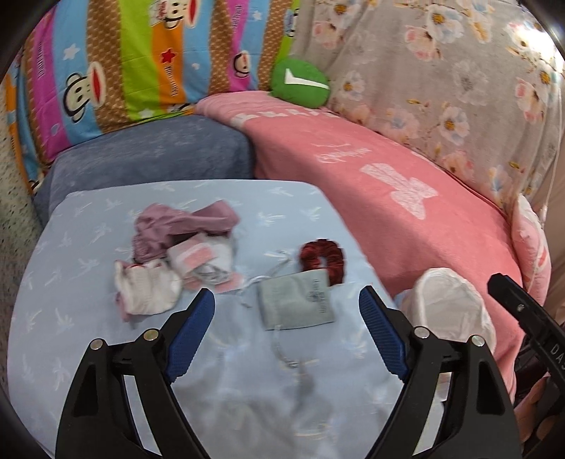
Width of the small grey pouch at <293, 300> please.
roughly 92 mm

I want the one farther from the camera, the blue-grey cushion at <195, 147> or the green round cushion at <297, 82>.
the green round cushion

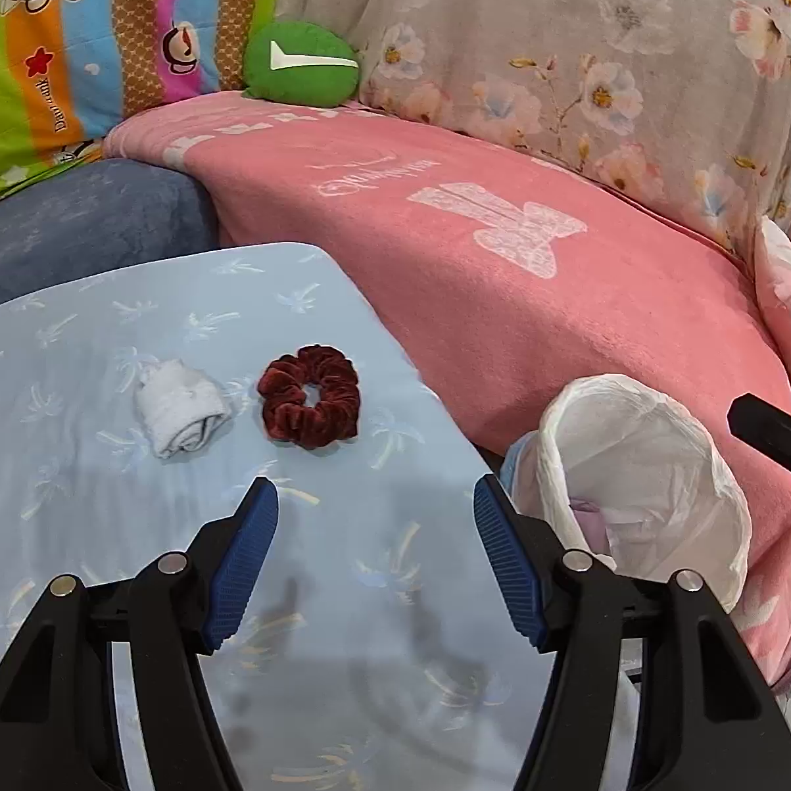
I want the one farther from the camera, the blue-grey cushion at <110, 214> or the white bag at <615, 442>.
the blue-grey cushion

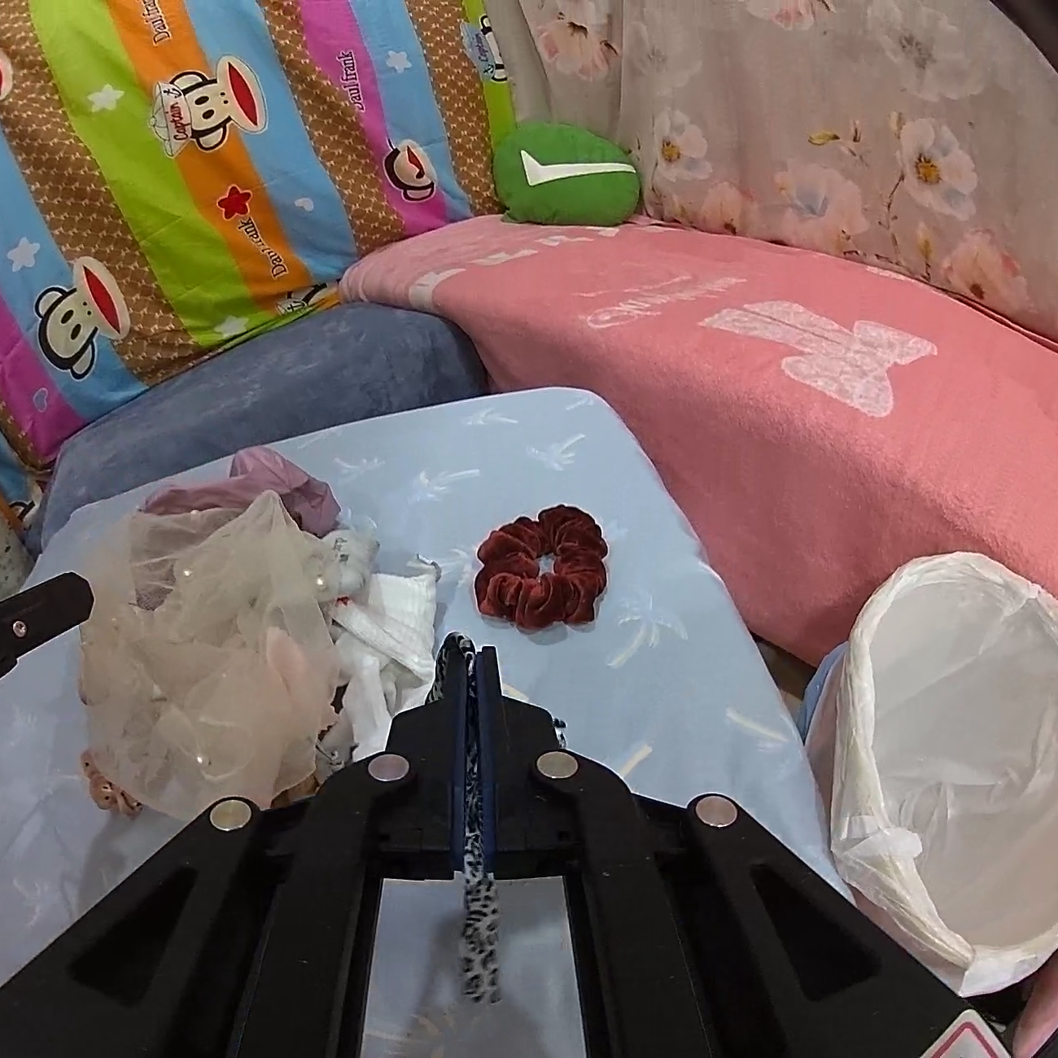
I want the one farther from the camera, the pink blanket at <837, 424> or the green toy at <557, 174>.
the green toy

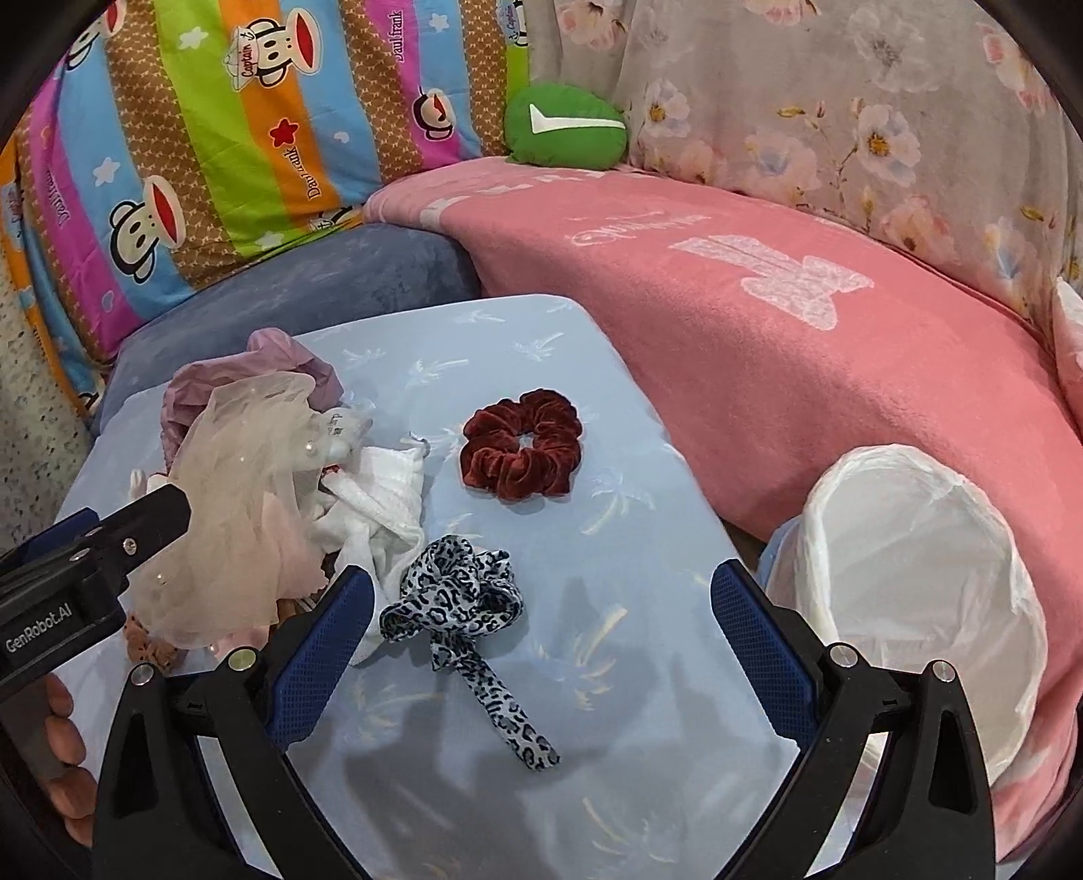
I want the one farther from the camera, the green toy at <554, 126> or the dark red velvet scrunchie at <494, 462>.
the green toy

